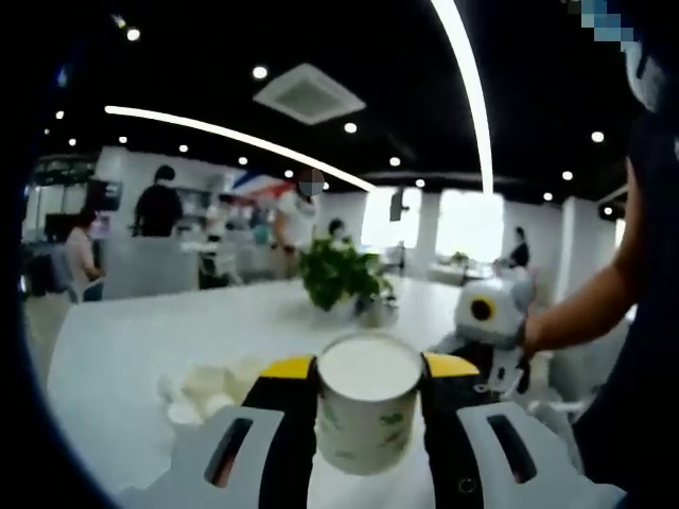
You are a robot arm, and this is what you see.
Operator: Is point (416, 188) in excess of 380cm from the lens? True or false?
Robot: True.
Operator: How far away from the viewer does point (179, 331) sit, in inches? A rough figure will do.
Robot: It's about 20in away.
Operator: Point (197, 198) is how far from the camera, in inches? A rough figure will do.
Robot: Looks like 149in.
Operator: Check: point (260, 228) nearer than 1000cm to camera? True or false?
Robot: True.
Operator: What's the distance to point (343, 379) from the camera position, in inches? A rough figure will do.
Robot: I'd say 4in.
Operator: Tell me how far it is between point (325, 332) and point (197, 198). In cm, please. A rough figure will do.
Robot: Around 483cm, point to point.
